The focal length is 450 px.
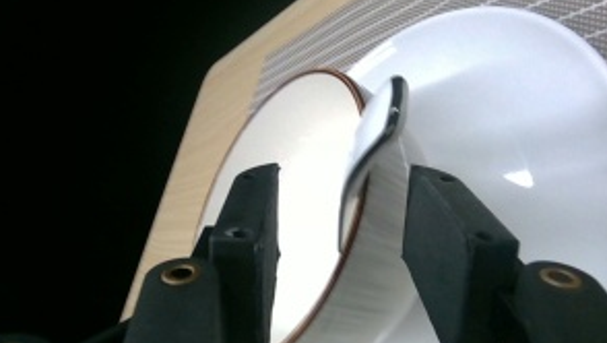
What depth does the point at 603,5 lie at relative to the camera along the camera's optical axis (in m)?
0.16

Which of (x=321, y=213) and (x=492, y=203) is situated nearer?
(x=492, y=203)

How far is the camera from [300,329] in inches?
4.84

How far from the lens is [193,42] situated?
1.23m

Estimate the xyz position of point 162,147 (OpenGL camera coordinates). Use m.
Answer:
(-0.369, 0.062, -1.165)

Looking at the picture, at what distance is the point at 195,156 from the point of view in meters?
0.51

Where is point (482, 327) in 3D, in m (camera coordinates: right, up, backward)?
(0.024, -0.021, -0.061)

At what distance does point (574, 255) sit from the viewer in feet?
0.44

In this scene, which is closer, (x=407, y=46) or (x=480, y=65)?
(x=480, y=65)

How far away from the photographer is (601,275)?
12.2 centimetres

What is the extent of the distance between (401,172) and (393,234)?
0.02 m

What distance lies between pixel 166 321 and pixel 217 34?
1.30 meters

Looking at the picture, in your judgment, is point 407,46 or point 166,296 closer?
point 166,296

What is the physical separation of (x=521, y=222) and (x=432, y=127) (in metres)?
0.07

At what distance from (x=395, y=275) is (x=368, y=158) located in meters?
0.05

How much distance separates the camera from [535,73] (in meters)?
0.17

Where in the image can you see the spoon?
(374, 149)

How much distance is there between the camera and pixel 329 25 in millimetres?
343
